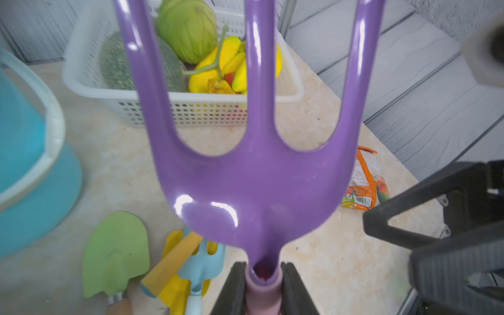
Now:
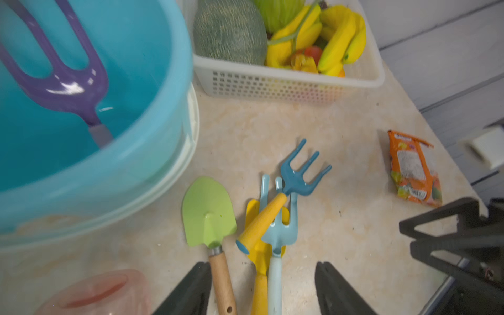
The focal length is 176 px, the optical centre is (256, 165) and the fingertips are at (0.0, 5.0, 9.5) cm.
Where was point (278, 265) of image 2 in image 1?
[195, 306]
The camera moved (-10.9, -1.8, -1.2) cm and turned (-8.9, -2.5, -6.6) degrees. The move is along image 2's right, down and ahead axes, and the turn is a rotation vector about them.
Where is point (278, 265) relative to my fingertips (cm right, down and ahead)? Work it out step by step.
Match in image 1: (195, 306)
Lens distortion: small
With the camera's turn undone = (195, 306) rotated by (8.9, 2.5, 6.6) degrees = (196, 258)
Disparity in x = 196 - 278 = -82 px
Pixels from centre = 196 - 256 = -60 px
Depth = (focal length × move right - pixels from centre × move ahead) / disparity = (176 × (-10.9) - (-60) × (-1.2)) / (-82) = (-1918.4 - 72) / (-82) = -1990.4 / (-82) = 24.3 cm
Right of the camera ≈ 2.9 cm
Down from the camera ≈ 12.9 cm
Offset = (right, down, depth) - fingertips = (2.9, 12.9, 24.3) - (0.0, 5.0, 9.5) = (2.9, 7.9, 14.8) cm
Between the fingers? no
